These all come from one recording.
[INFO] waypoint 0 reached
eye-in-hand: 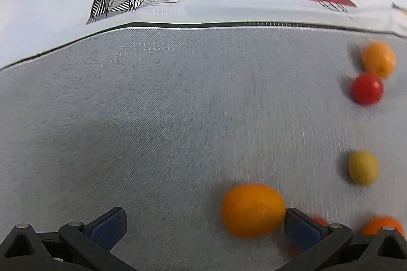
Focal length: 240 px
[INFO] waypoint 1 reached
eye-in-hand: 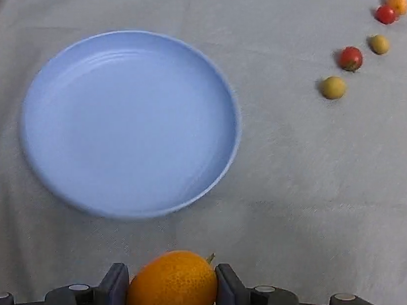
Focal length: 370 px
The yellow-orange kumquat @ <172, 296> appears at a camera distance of 5 inches.
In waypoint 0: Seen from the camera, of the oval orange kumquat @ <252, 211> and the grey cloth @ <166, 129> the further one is the grey cloth.
